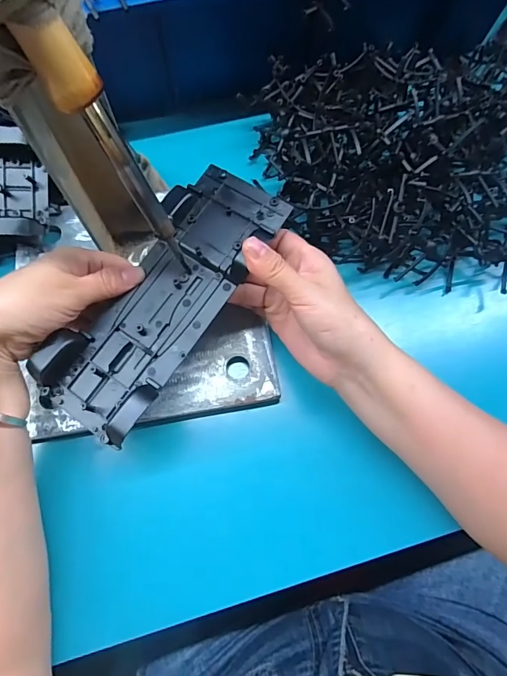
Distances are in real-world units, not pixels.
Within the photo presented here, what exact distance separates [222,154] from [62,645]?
1.293 ft

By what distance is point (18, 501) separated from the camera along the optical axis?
0.24 meters

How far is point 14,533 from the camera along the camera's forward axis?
232 mm

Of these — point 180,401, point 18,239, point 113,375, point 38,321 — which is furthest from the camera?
point 18,239

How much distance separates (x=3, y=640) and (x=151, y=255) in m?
0.23

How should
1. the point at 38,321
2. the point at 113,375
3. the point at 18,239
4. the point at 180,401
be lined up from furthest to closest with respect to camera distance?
1. the point at 18,239
2. the point at 180,401
3. the point at 113,375
4. the point at 38,321

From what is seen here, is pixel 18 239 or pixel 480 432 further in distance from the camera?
pixel 18 239

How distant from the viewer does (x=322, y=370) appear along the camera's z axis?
26.9 centimetres

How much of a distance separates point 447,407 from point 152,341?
188 millimetres

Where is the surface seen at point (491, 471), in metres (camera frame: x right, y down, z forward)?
(0.138, 0.078, 0.240)

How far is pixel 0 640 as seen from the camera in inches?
8.37

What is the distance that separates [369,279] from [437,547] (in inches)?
13.13

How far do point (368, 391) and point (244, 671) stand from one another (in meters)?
0.30

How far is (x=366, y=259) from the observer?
1.119 ft

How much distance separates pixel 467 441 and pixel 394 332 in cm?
11.9

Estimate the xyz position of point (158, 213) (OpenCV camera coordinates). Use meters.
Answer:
(-0.055, -0.071, 0.237)

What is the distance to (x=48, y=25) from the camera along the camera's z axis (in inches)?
6.28

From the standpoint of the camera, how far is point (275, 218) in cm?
27.9

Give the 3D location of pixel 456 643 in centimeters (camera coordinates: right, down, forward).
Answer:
(19.5, 29.2, 39.7)

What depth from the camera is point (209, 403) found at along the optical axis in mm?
304

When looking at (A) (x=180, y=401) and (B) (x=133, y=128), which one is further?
(B) (x=133, y=128)

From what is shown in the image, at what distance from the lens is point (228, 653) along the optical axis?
0.41 m

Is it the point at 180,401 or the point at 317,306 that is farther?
the point at 180,401
